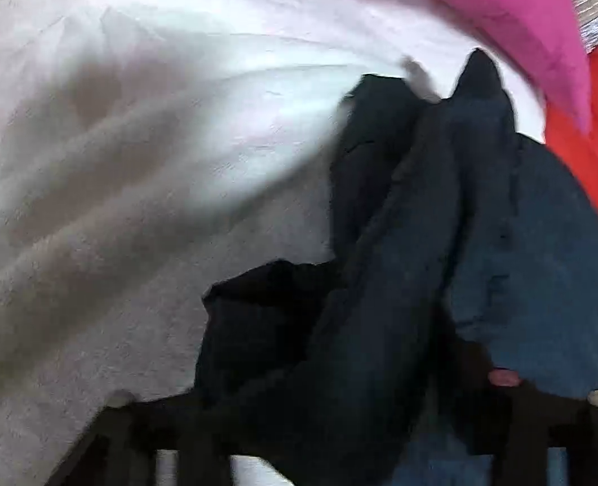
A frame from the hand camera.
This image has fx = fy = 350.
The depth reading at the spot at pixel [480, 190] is 13 cm.
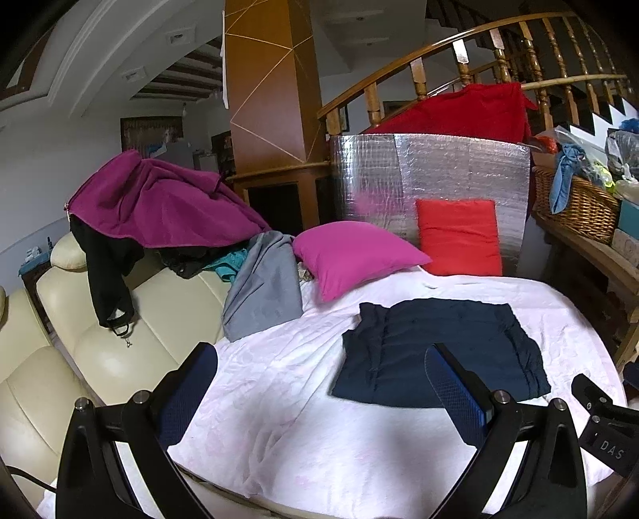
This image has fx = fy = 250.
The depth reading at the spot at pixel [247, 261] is 79 cm.
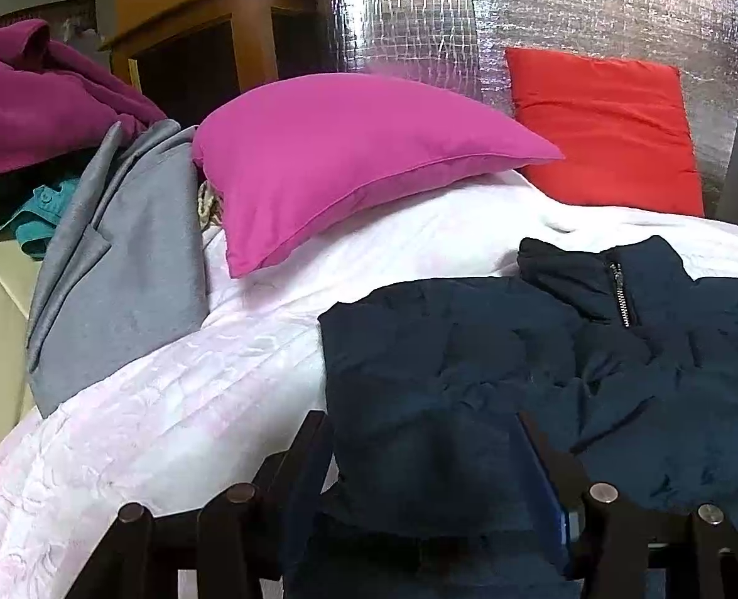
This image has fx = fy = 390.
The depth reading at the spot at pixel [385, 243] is 42 cm.
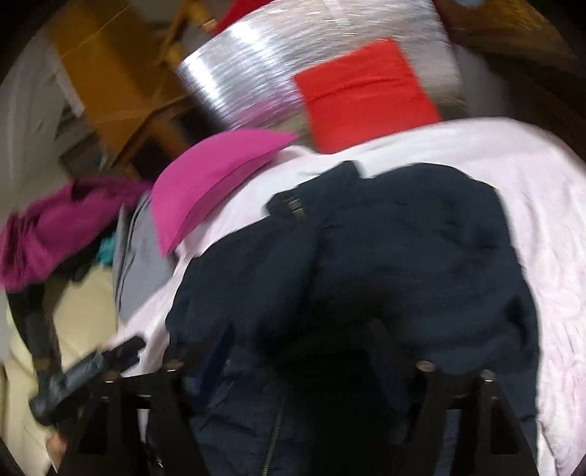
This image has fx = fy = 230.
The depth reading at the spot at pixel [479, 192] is 19 cm.
